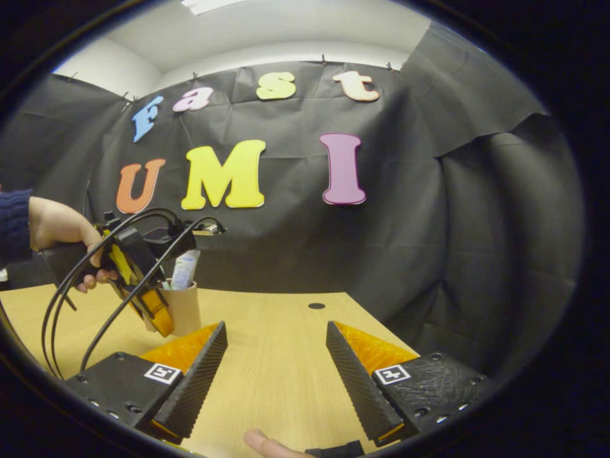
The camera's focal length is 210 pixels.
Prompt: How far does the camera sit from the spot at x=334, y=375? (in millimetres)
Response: 254 millimetres

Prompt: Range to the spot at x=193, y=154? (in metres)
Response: 0.761 metres

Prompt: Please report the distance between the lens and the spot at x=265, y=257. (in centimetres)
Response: 72.8 centimetres

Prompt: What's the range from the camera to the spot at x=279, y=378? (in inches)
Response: 9.6 inches

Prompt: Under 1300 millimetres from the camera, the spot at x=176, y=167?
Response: yes

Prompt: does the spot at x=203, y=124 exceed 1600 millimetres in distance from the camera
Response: no

